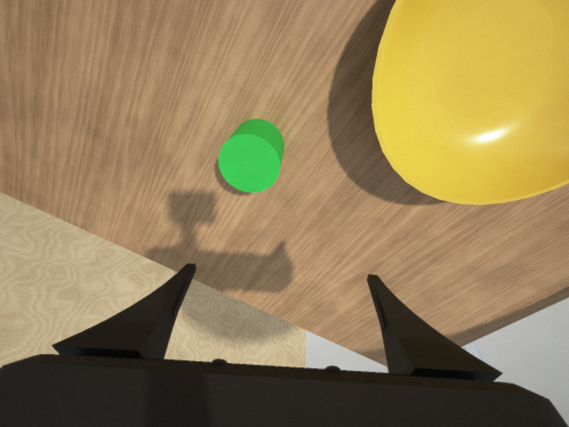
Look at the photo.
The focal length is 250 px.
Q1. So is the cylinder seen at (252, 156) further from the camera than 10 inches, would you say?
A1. no

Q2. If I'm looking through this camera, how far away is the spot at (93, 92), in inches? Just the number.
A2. 8.4

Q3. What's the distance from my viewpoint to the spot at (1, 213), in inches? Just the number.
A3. 21.1

